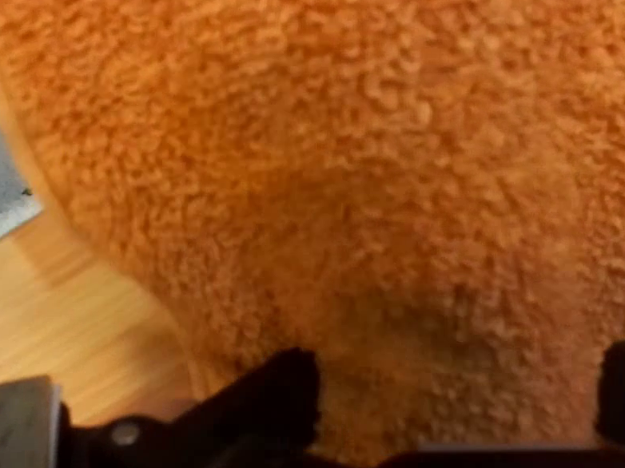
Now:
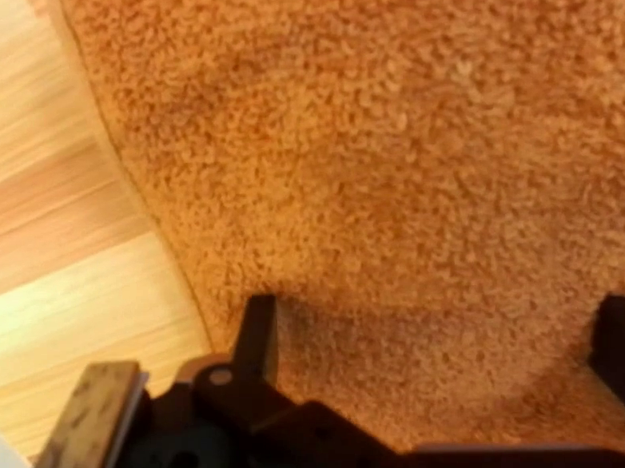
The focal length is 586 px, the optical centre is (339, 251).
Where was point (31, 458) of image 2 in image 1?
out of view
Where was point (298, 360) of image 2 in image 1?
out of view
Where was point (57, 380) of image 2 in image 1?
out of view
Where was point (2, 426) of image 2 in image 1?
out of view
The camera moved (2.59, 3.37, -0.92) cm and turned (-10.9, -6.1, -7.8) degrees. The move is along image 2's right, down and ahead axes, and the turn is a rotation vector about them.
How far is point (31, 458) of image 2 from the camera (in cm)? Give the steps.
In image 1: out of view, so can't triangulate
Estimated depth ≈ 22.0 cm
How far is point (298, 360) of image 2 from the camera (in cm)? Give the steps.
In image 1: out of view, so can't triangulate
Estimated depth ≈ 16.5 cm
